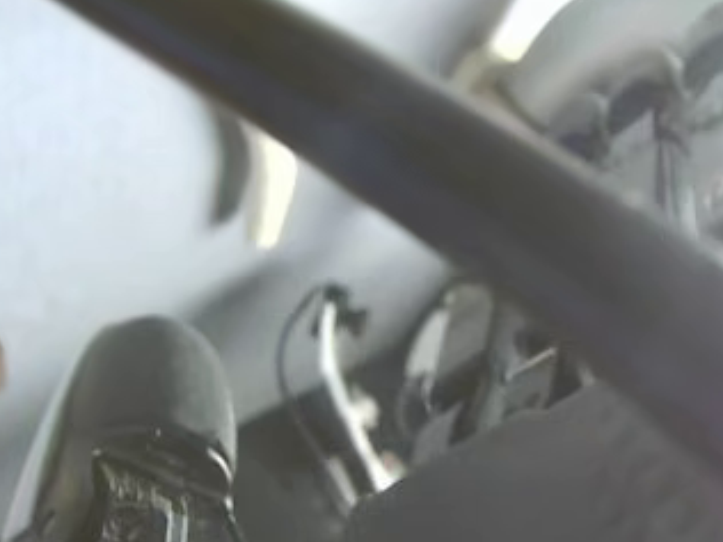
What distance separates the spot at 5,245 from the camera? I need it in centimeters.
~32.6 cm
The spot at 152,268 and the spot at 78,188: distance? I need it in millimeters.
~100 mm
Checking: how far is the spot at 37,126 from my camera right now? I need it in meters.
~0.272 m
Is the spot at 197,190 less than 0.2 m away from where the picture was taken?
No
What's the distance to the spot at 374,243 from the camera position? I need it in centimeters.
~56.6 cm
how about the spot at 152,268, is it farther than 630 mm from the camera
No
